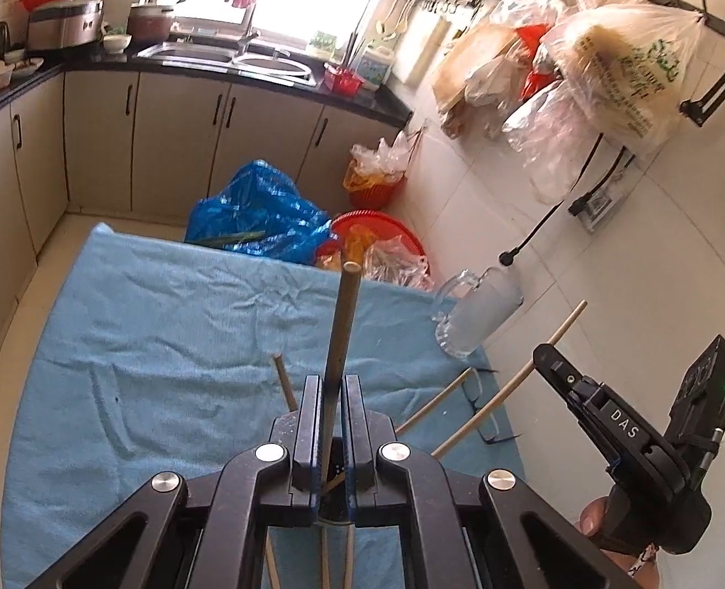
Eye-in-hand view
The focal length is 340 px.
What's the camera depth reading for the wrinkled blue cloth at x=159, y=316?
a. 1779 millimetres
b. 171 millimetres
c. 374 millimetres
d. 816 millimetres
c
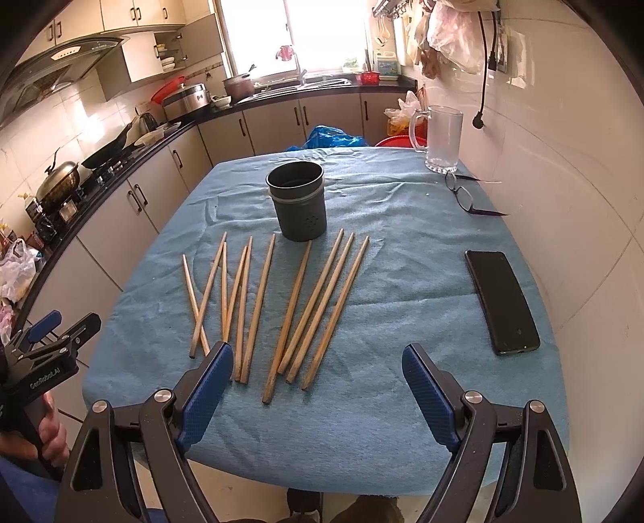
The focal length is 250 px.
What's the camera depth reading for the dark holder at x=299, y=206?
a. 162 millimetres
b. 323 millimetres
b
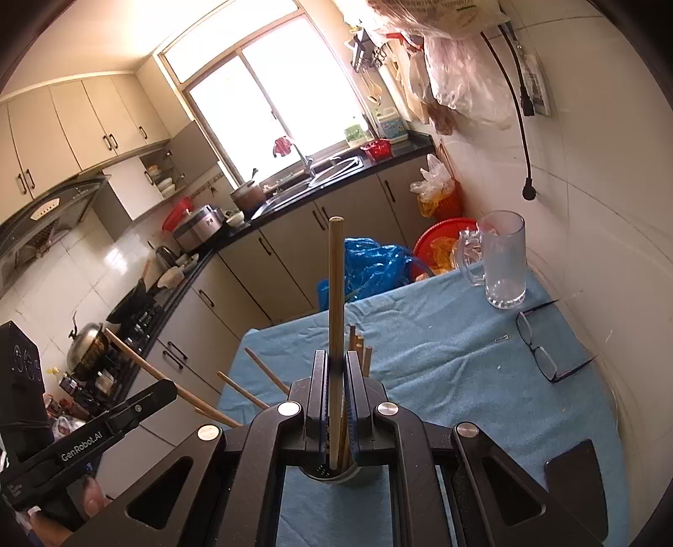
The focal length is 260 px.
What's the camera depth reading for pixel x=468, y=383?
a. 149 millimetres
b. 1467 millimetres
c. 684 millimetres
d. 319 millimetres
d
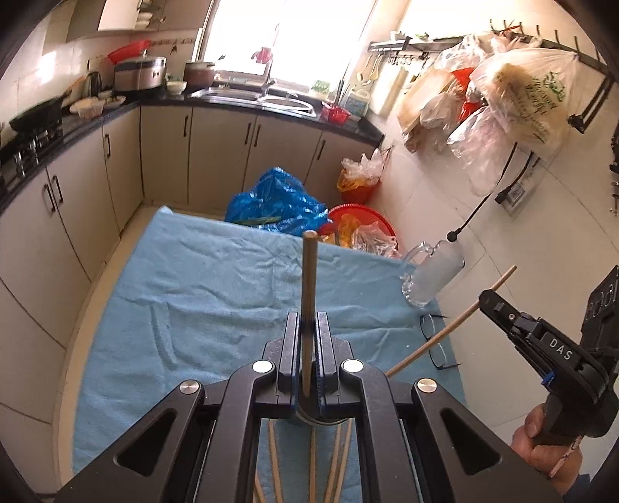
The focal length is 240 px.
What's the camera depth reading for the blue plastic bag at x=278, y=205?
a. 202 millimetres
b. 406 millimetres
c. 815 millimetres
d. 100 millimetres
c
